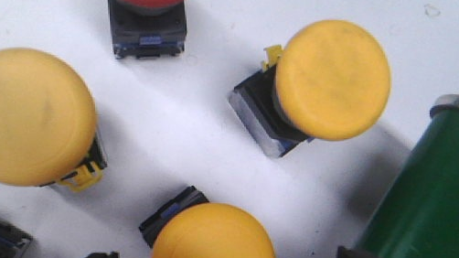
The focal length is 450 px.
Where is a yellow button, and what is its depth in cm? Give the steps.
Pixel: (22, 115)
Edges: (22, 48), (22, 185)
Span in pixels = 185 − 48 = 137 px
True span ≈ 3.8 cm
Distance = focal length × true span / span in pixels = 450 × 3.8 / 137 = 12.5 cm
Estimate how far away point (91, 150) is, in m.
0.166
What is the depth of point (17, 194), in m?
0.194
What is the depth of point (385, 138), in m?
0.228
